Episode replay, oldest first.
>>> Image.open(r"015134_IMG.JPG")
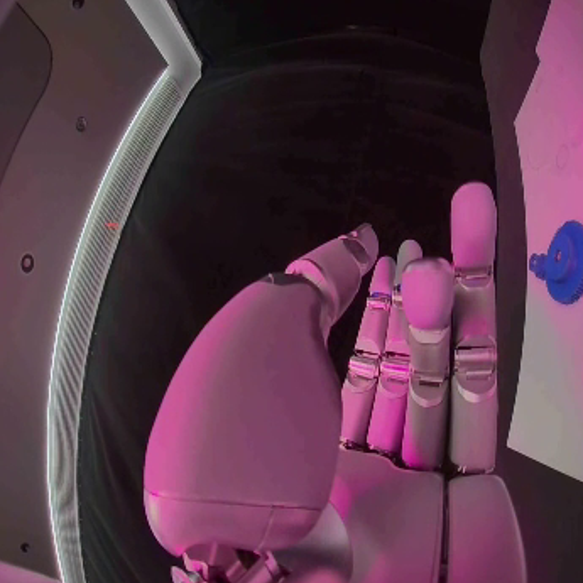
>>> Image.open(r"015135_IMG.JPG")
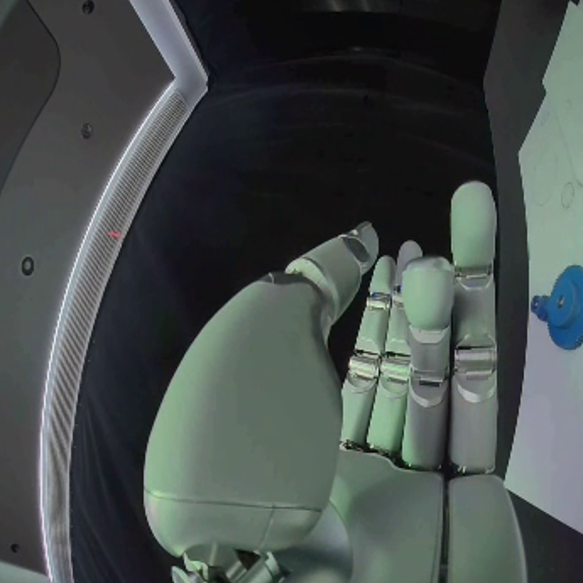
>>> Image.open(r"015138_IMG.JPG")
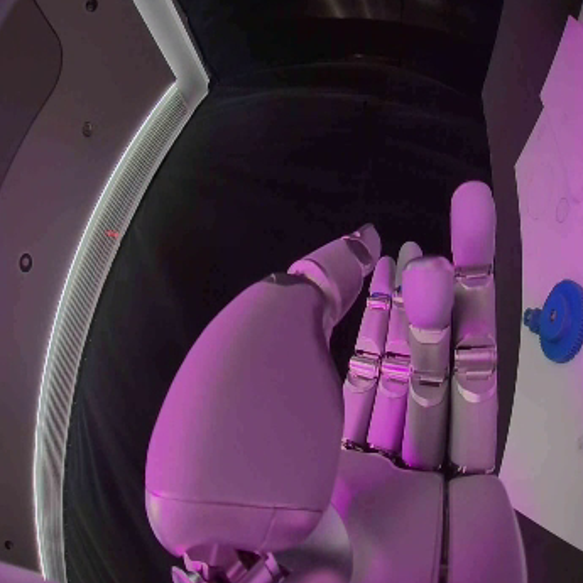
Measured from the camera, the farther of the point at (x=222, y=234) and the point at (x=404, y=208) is the point at (x=222, y=234).
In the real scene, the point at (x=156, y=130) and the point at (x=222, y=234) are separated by 101.7 cm, point to point.
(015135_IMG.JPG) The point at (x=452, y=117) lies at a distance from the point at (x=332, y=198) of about 52.8 cm.
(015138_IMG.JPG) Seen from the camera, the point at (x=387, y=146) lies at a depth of 68.1 cm.
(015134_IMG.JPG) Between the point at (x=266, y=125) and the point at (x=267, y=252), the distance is 48.2 cm.
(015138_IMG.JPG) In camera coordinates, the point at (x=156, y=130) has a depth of 123.6 cm.
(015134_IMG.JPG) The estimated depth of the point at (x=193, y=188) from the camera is 93.5 cm.
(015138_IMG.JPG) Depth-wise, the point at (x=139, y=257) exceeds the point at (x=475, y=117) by 43.0 cm.
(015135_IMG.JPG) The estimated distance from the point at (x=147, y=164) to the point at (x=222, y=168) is 70.4 cm.
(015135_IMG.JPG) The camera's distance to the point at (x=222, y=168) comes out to 95.1 cm.
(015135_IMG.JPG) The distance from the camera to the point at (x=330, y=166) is 71.4 cm.
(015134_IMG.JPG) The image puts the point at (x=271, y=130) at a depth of 82.6 cm.
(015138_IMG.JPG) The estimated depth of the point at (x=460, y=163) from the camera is 56.3 cm.
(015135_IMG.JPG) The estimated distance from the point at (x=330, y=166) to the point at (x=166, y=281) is 72.3 cm.
